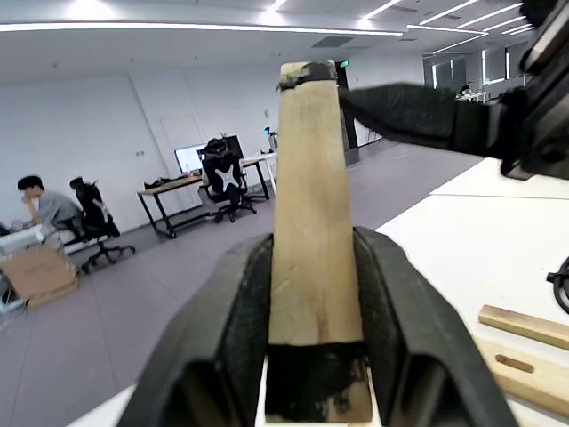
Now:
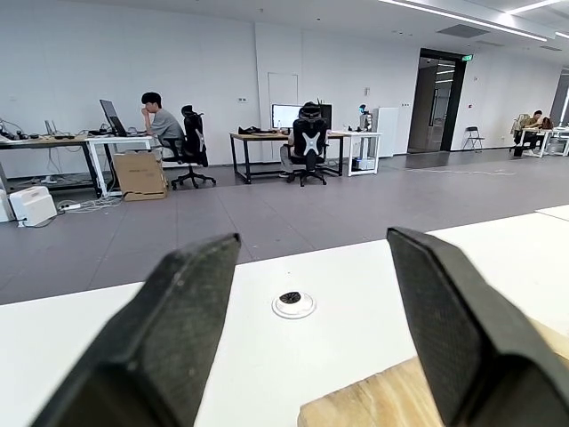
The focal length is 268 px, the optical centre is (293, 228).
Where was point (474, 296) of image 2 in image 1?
on the gripper
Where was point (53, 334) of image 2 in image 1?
out of view
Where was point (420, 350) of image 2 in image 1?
on the gripper
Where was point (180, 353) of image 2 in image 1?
on the gripper
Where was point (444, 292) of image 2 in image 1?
on the gripper
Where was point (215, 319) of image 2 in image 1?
on the gripper
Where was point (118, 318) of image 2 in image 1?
on the gripper
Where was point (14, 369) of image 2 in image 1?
out of view
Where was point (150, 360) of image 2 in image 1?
on the gripper
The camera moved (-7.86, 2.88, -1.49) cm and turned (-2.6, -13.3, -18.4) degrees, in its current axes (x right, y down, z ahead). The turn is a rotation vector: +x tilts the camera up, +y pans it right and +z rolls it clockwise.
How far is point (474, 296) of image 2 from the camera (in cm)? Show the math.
In image 1: it moves with the camera, so can't triangulate
Estimated depth ≈ 5.9 cm
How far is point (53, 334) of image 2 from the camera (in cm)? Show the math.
In image 1: out of view, so can't triangulate
Estimated depth ≈ 32.6 cm
